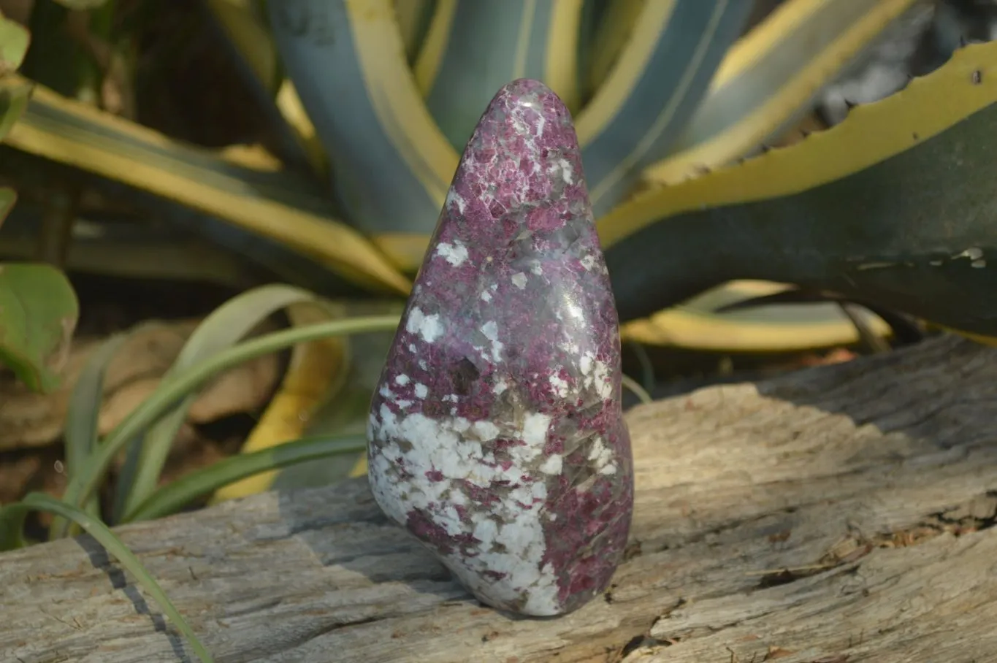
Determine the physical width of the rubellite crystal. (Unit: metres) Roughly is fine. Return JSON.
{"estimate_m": 0.06}
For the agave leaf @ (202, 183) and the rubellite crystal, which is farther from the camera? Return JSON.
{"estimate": "agave leaf"}
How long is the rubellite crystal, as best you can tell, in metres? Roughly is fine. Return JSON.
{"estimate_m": 0.14}
